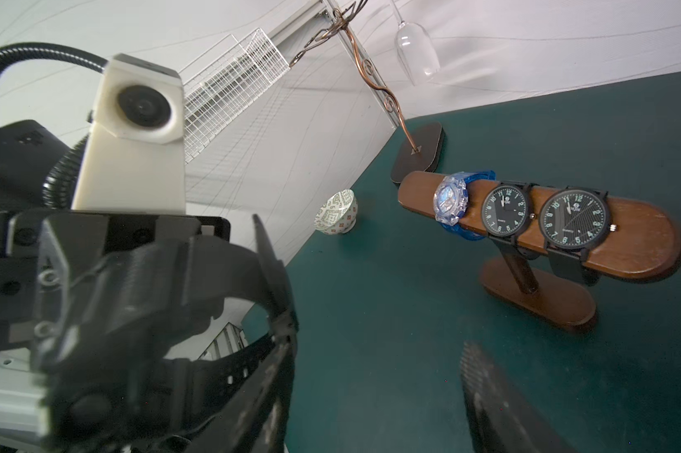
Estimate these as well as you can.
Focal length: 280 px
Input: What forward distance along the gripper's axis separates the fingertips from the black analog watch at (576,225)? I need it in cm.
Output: 9.2 cm.
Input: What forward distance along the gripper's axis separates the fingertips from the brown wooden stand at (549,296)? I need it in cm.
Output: 16.4 cm.
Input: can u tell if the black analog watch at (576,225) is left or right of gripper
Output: Right.
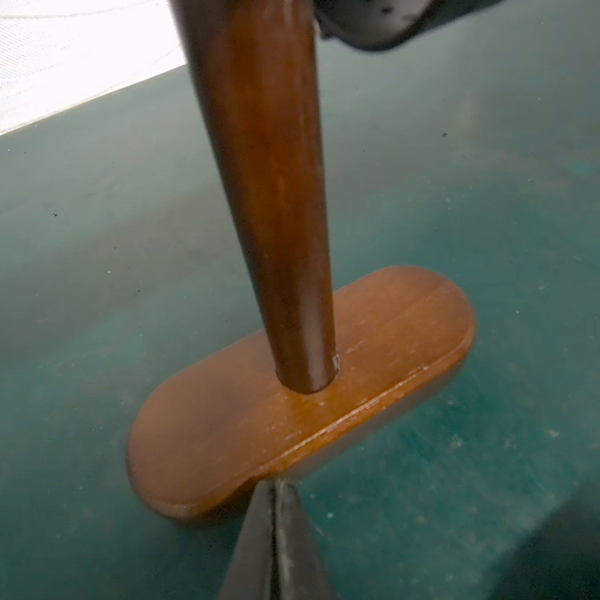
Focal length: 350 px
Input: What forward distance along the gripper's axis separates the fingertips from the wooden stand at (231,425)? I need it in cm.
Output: 1.8 cm.
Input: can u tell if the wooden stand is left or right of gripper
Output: Left.
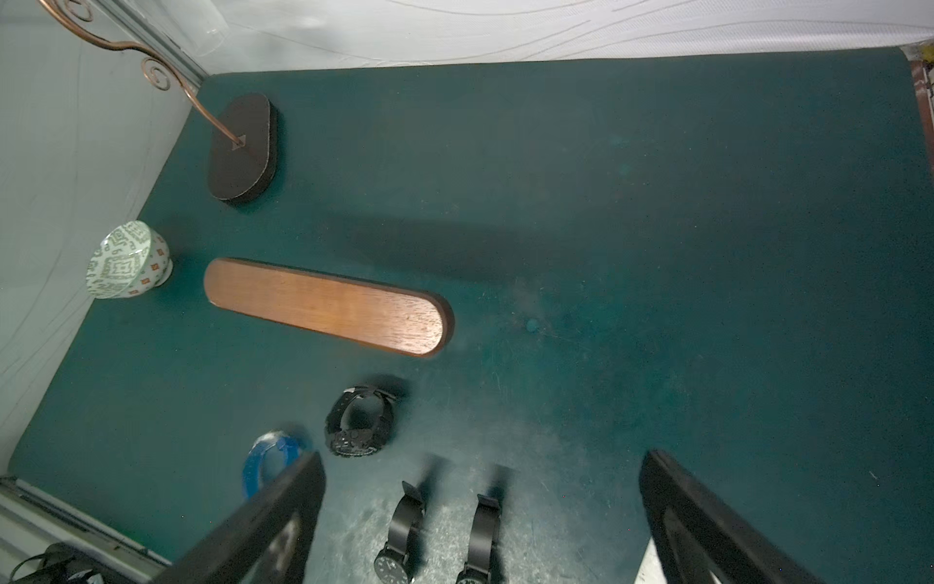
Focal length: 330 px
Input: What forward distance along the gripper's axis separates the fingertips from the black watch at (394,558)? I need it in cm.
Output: 10.9 cm.
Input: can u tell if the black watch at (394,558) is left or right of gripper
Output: Left.
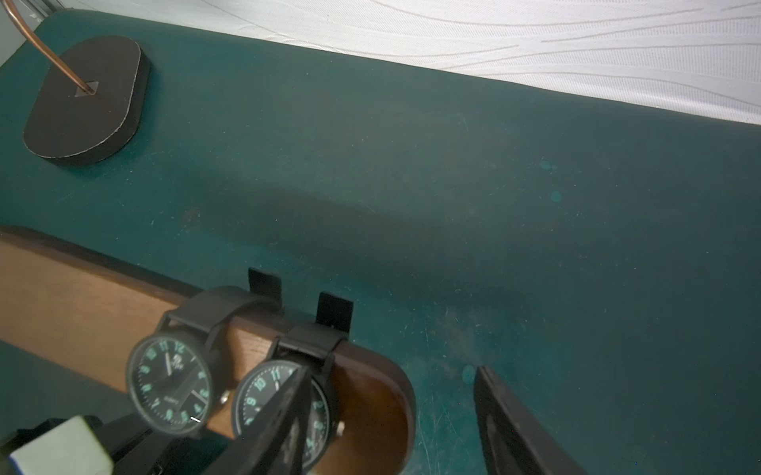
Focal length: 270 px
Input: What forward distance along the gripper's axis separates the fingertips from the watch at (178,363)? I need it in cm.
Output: 0.9 cm.
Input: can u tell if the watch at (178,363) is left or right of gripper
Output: Left.
